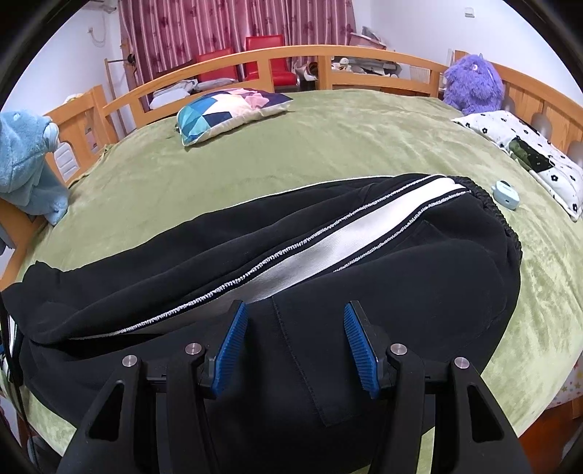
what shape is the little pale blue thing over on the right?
it's round, like a small disc.
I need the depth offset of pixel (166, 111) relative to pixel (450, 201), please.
60.7 cm
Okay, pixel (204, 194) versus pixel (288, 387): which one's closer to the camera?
pixel (288, 387)
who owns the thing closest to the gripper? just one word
unknown
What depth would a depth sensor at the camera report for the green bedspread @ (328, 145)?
43.6 cm
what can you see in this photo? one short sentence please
there's a black garment with a white stripe on a green bed cover, some patterned pillows, fluffy blue and purple things, a wooden rail, a pink curtain and a red chair.
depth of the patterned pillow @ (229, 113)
52.3 cm
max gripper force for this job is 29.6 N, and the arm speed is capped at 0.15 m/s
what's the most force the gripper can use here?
29.6 N
